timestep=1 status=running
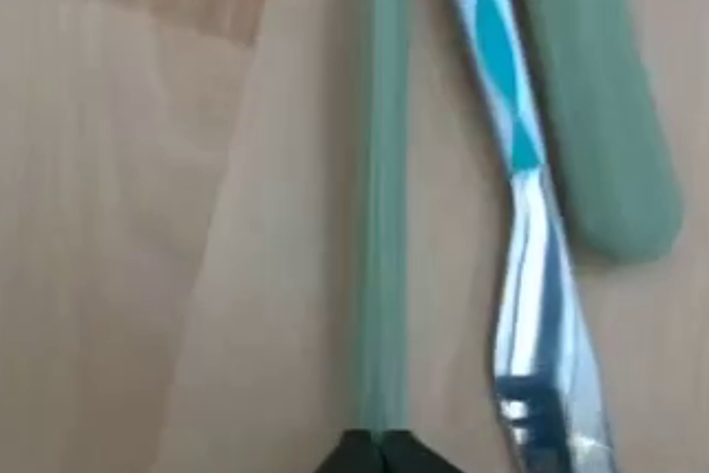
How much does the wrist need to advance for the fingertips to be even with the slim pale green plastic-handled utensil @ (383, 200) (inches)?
Counting only the direction the gripper points, the slim pale green plastic-handled utensil @ (383, 200) is ahead of the jaw tips by 0.9 inches.

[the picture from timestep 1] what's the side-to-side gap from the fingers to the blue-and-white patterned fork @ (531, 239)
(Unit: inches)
In the left-right direction, the blue-and-white patterned fork @ (531, 239) is displaced from the claw by 1.1 inches right.

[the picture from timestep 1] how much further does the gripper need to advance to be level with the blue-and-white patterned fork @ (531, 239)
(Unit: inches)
The forward distance from the fingertips along the gripper's axis to the blue-and-white patterned fork @ (531, 239) is 0.9 inches.

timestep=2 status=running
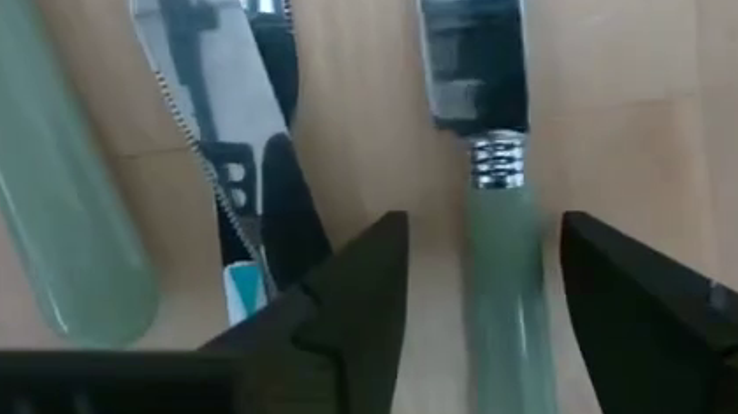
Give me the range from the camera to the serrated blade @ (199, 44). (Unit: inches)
Measured from the camera, the serrated blade @ (199, 44) is 3.8 inches away.

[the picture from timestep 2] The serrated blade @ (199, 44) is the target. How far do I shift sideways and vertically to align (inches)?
You point straight at the serrated blade @ (199, 44) after moving 1.9 inches left and 1.4 inches up.

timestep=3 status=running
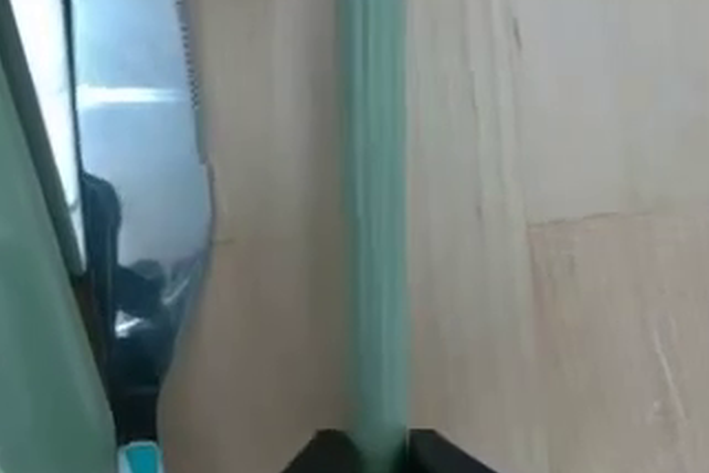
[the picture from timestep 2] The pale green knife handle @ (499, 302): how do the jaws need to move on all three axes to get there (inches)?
The displacement from the fingertips to the pale green knife handle @ (499, 302) in the end-effector frame is 0.1 inches right, 0.4 inches down and 0.3 inches back.

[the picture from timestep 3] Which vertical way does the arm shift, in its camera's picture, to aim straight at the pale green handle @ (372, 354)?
In my own camera frame, to point at the pale green handle @ (372, 354) I have to go up.

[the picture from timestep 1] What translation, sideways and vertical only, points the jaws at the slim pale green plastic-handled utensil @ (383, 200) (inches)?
To center the slim pale green plastic-handled utensil @ (383, 200) on the tool axis, the gripper moves 0.1 inches right and 1.4 inches up.

